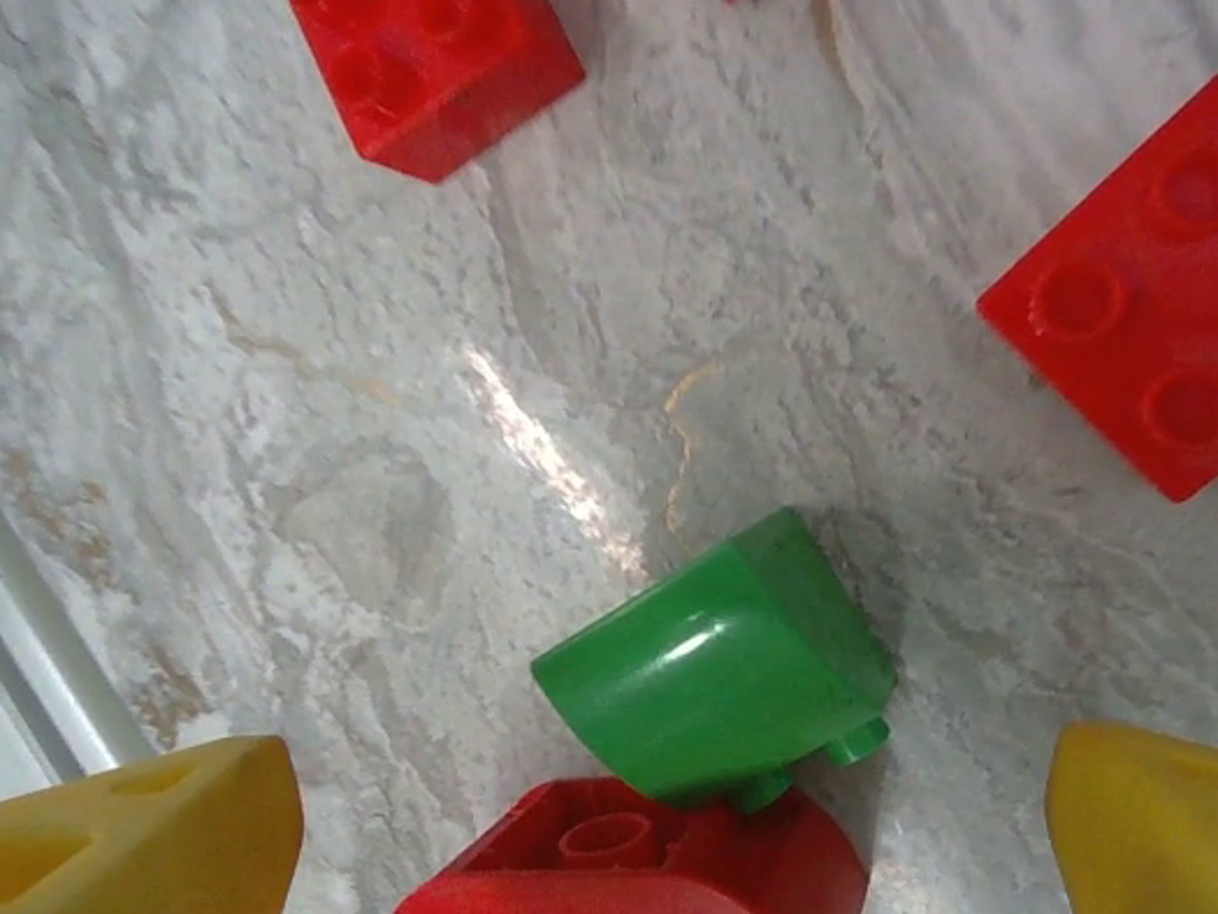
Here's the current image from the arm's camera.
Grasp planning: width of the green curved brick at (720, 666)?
About 4.1 centimetres.

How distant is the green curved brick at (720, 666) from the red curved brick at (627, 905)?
My estimate is 3.0 centimetres.

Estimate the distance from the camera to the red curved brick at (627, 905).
10.6 centimetres or so.

